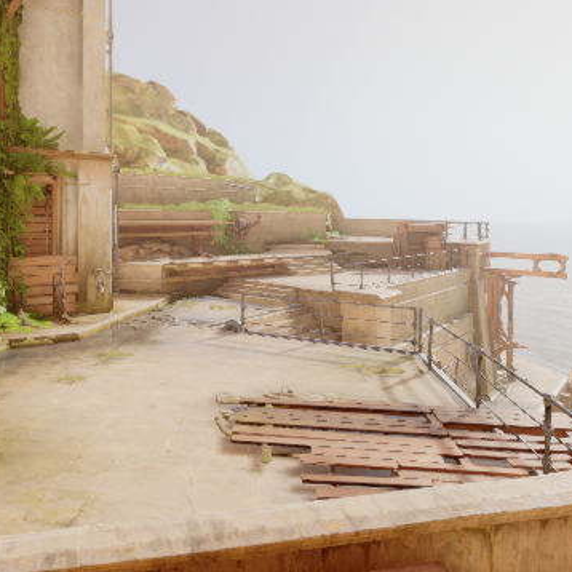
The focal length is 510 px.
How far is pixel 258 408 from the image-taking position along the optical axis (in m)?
7.85

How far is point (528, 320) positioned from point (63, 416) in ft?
191

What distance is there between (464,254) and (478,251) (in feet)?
2.38

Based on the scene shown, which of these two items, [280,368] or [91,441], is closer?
[91,441]

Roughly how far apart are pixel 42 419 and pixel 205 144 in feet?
92.2

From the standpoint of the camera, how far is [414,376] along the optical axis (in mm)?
10248

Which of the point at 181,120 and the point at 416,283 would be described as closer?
the point at 416,283

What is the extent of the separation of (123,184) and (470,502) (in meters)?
18.9

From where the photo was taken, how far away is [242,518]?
3.20 m

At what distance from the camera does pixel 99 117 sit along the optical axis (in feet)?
44.5

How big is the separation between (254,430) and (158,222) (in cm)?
1368

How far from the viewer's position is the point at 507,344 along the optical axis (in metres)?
26.0

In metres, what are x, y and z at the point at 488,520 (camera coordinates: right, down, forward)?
(1.20, 1.41, 3.57)

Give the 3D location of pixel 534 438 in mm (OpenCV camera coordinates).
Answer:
(3114, 1895, 7436)

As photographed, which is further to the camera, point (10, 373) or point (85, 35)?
point (85, 35)

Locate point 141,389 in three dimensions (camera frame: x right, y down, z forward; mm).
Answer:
(-2503, 1720, 8691)

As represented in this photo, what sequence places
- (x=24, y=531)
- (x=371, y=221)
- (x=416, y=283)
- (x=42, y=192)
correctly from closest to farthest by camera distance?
(x=24, y=531) → (x=42, y=192) → (x=416, y=283) → (x=371, y=221)

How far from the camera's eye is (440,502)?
3.57 m

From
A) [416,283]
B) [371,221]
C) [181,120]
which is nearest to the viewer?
[416,283]

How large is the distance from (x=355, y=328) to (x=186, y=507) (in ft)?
37.3

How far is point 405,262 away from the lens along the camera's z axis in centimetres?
2506

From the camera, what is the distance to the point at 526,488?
152 inches

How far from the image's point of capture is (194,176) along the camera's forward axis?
78.1 ft
